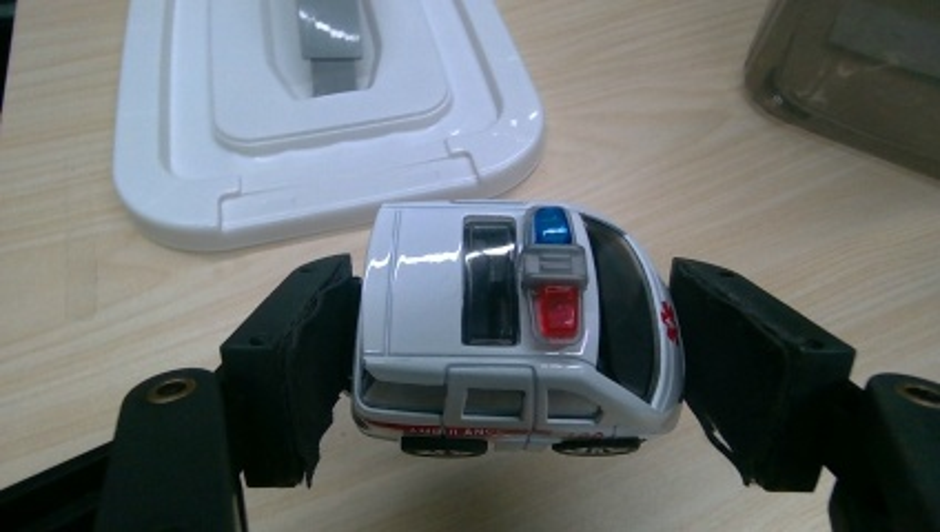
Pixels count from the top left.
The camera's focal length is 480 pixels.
I'd like to know the width of the white toy ambulance.
A: 0.11m B: 0.05m
B
Which is more close to camera, the white lid or the white toy ambulance?
A: the white lid B: the white toy ambulance
B
